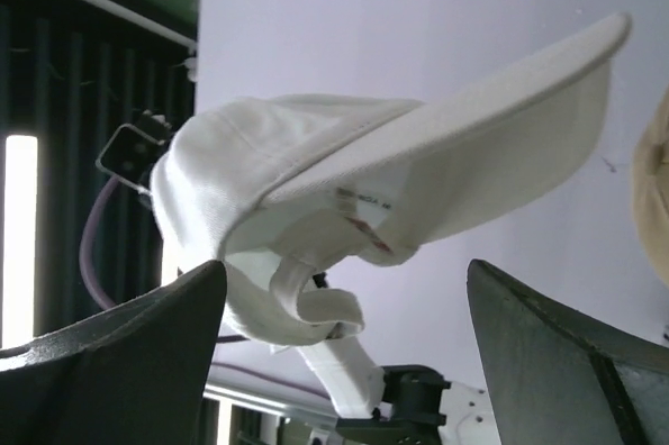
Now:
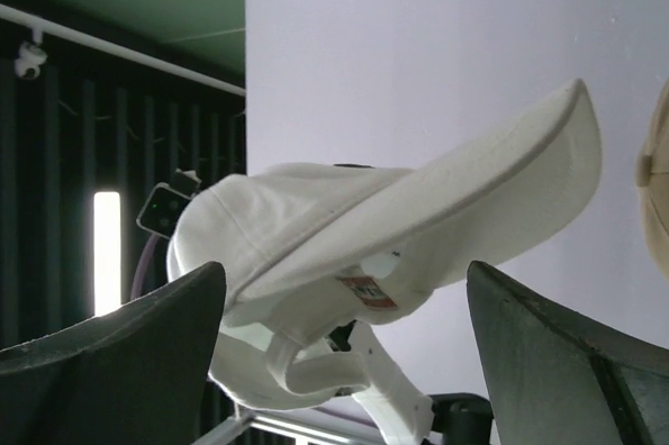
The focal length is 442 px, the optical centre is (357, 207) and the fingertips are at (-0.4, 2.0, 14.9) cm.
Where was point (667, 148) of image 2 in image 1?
out of view
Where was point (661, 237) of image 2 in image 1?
[661, 224]
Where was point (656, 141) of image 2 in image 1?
[667, 131]
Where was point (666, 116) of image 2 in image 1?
out of view
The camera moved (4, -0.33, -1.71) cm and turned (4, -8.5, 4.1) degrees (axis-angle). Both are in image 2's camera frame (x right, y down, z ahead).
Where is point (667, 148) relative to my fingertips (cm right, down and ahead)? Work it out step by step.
Same point in image 1: out of view, so can't triangulate
Estimated depth ≈ 20.5 cm
Right of the camera ≈ 14.6 cm
Down from the camera ≈ -2.7 cm
Offset = (right, down, depth) - fingertips = (14.6, -2.7, 20.5) - (-0.4, 2.0, 14.9) = (15.0, -4.7, 5.6) cm
Between the fingers? no
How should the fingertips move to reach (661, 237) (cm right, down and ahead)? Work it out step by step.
Same point in image 1: (661, 224)
Lens distortion: small
Without the rotation = (661, 224) rotated by (-4, 8.5, -4.1) degrees = (773, 232)
Disparity in x = 773 - 661 = 112 px
Pixels from centre = 773 - 357 = 416 px
Depth = (focal length × move right - pixels from centre × move ahead) / disparity = (442 × 4 - 416 × (-1.71)) / 112 = (1768 - (-711.36)) / 112 = 2479.36 / 112 = 22.1 cm
Right of the camera ≈ 15.4 cm
Down from the camera ≈ 1.5 cm
Offset = (right, down, depth) - fingertips = (15.4, 1.5, 22.1) - (-0.4, 2.0, 14.9) = (15.8, -0.5, 7.2) cm
Between the fingers? no
